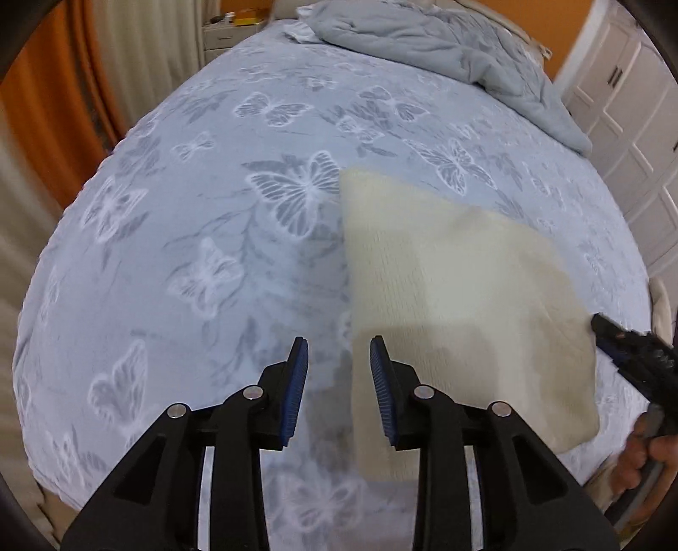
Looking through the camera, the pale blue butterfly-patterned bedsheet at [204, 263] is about 22.1 cm away.
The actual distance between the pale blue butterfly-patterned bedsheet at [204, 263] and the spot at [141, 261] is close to 7.4 cm.
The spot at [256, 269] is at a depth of 22.8 cm.
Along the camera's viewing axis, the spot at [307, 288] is 22.9 cm out.
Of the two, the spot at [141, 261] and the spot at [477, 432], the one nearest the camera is the spot at [477, 432].
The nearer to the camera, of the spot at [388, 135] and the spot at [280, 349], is the spot at [280, 349].
